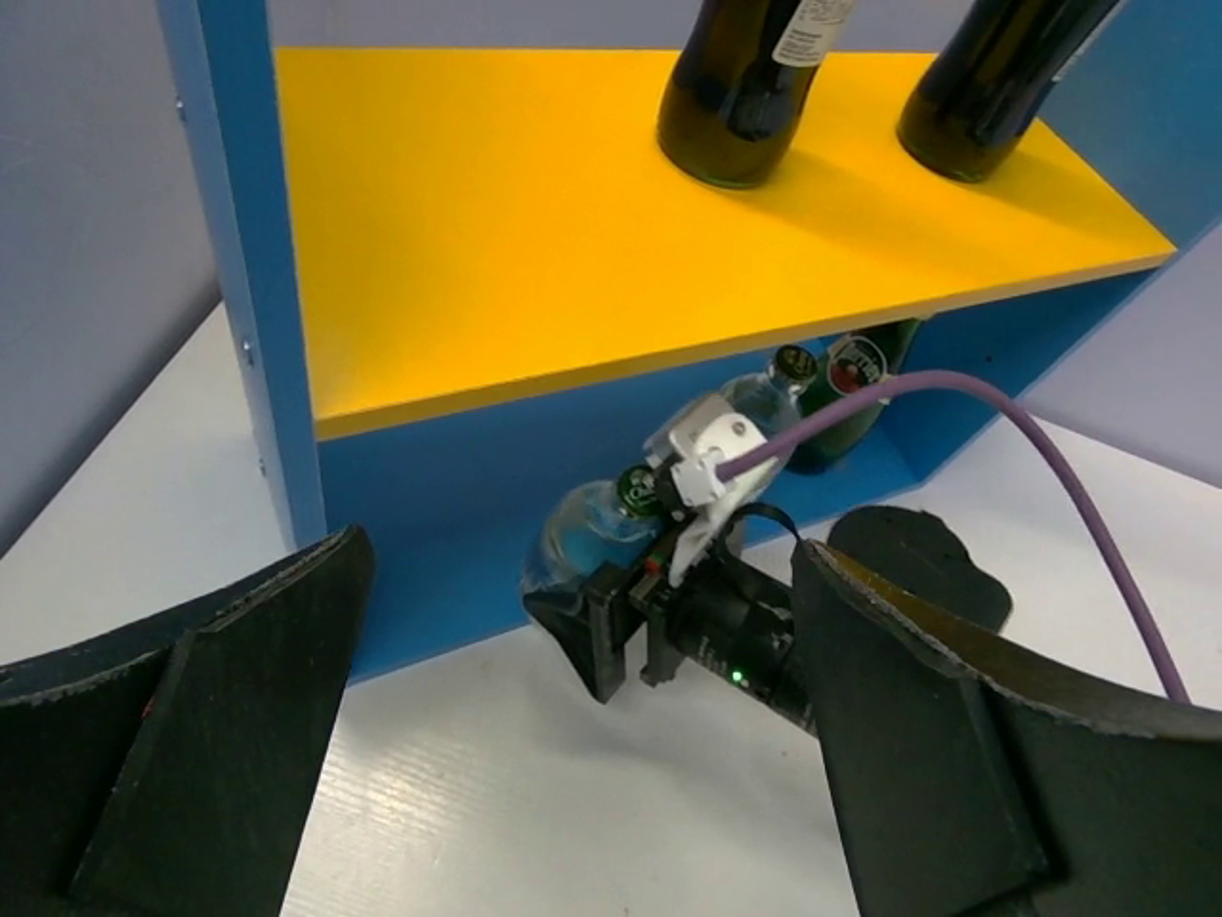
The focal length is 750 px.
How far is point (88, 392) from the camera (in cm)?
47.7
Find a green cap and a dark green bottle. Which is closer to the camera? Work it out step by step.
Green cap: pixel (634, 486), depth ≈ 34.7 cm
Dark green bottle: pixel (753, 56), depth ≈ 30.4 cm
Compare the depths: 30.4 < 34.7
Closer: dark green bottle
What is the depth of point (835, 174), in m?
0.38
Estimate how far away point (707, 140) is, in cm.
33.5
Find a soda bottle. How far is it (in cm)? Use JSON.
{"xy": [604, 520], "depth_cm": 36.5}
